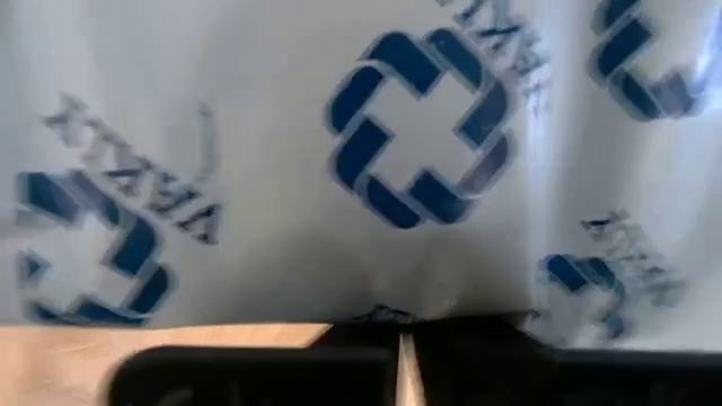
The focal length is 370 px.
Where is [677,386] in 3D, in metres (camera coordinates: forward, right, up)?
(0.034, 0.029, -0.017)

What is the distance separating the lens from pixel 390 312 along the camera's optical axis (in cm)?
6.8

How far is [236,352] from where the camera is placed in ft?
0.117

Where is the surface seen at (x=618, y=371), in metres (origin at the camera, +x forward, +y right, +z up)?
(0.034, 0.024, -0.015)

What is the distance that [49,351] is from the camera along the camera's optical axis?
0.343 ft

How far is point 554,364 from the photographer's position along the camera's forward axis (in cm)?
3.4

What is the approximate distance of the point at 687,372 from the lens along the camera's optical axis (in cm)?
3.3

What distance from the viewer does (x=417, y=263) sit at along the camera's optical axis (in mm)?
75

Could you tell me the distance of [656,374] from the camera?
34 mm

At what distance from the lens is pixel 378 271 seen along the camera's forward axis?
75mm

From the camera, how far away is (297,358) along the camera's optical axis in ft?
0.114

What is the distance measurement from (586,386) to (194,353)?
3.8 cm

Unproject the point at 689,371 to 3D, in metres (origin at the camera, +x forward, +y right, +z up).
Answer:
(0.033, 0.030, -0.015)
